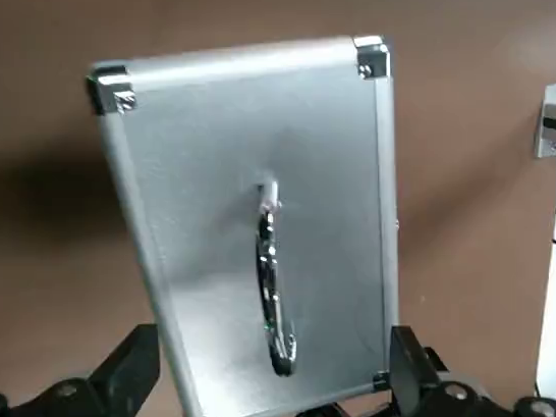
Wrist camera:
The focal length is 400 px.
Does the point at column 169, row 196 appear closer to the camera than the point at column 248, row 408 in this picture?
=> Yes
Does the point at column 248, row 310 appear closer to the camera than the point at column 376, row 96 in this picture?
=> No
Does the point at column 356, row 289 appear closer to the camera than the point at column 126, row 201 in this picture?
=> No
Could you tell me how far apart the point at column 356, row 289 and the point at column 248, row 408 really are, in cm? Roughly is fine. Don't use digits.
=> Eleven centimetres
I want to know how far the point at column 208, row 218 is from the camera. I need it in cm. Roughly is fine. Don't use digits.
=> Twenty-two centimetres
